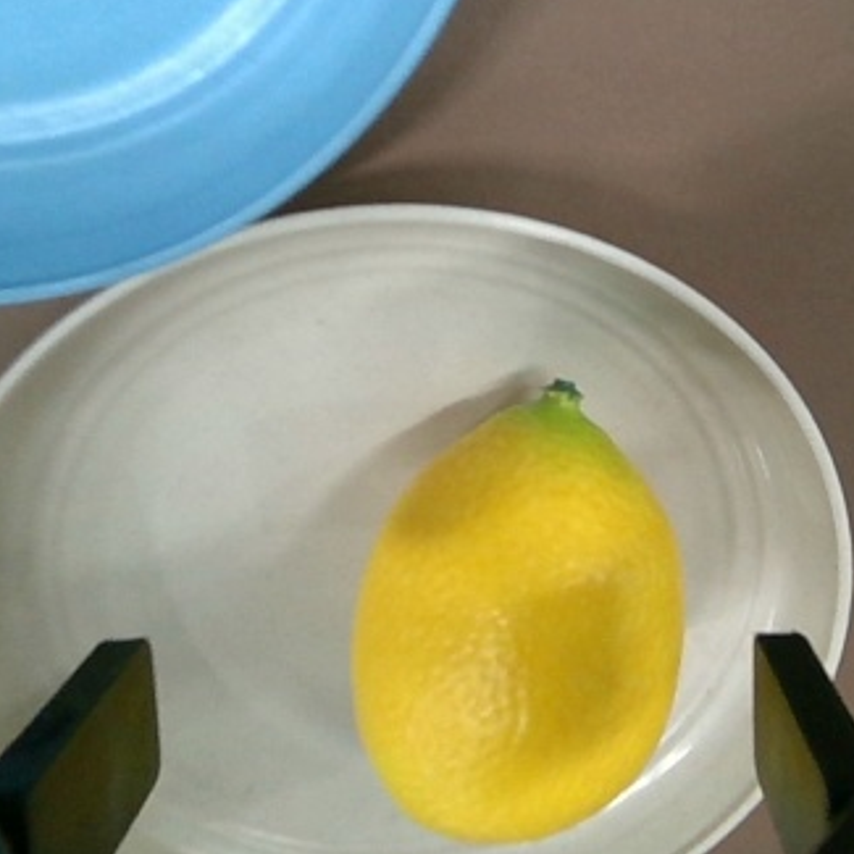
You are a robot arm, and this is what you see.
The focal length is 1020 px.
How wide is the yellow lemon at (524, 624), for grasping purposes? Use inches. about 2.9 in
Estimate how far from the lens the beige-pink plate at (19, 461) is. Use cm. about 20.5 cm
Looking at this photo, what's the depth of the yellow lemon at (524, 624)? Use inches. about 7.3 in
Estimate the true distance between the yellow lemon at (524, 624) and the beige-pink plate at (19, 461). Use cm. about 10.7 cm
